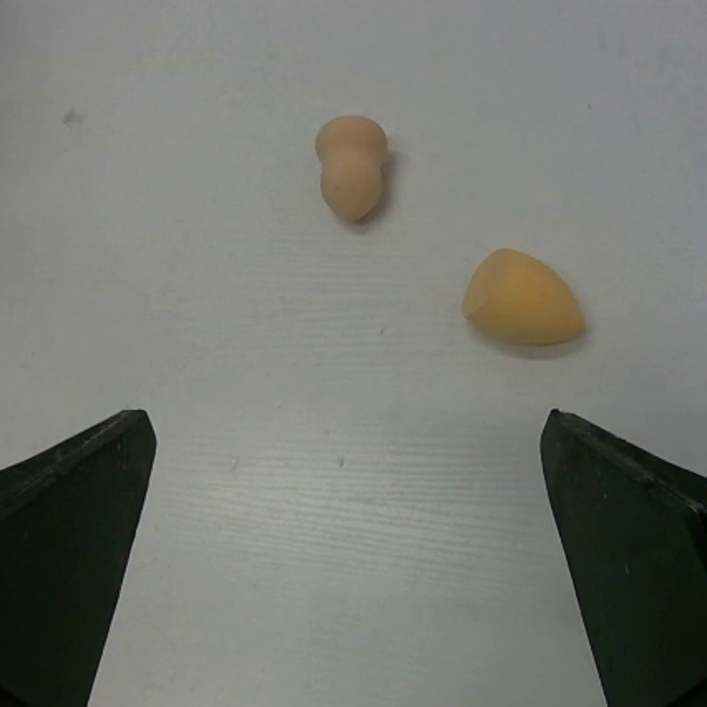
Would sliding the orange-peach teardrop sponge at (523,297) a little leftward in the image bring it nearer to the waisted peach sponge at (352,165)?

yes

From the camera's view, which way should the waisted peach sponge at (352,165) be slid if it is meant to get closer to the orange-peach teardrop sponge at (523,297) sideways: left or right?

right

